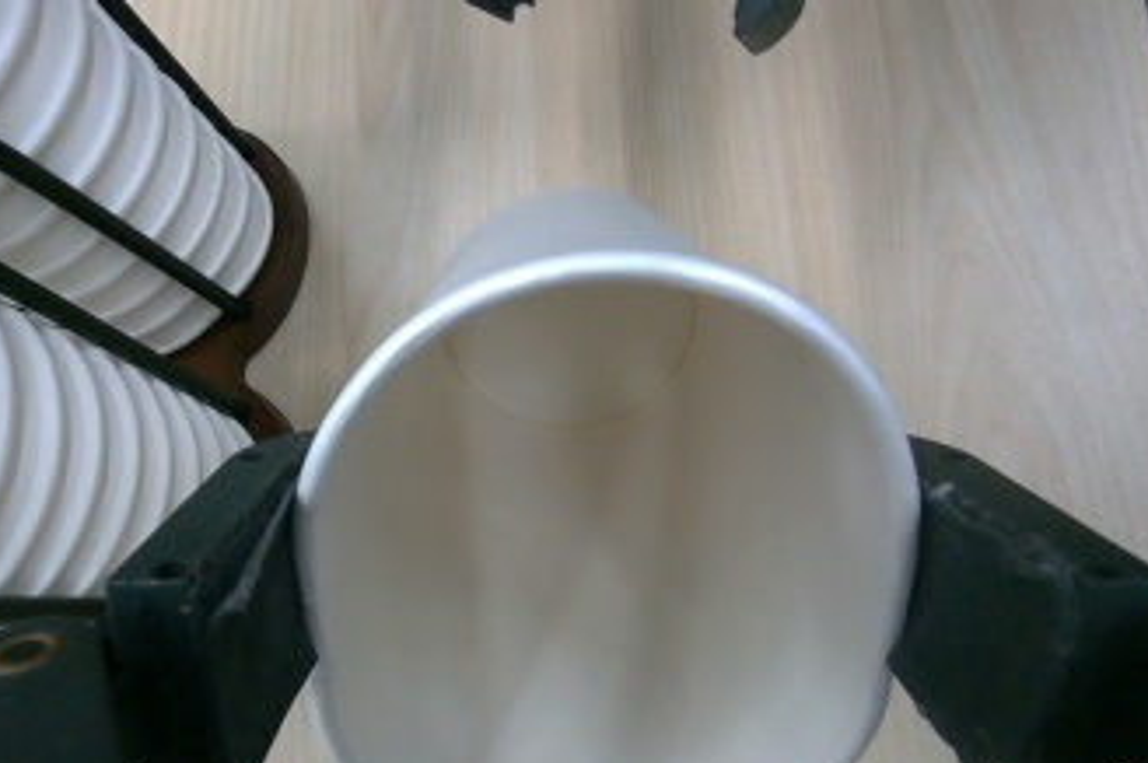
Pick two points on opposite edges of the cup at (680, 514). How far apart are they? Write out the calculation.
True size ≈ 6.6 cm
Opposite edges: (299, 514), (915, 514)
Apparent size = 915 - 299 = 616 px
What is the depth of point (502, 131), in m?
0.27
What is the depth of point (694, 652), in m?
0.11
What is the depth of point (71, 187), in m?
0.19
